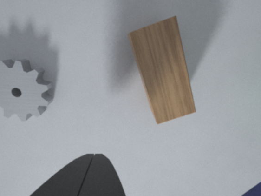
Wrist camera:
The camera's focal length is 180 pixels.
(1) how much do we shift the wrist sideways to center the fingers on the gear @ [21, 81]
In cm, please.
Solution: 4.9 cm to the left or so.
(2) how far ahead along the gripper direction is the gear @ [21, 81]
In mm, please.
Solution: About 11 mm along the axis.
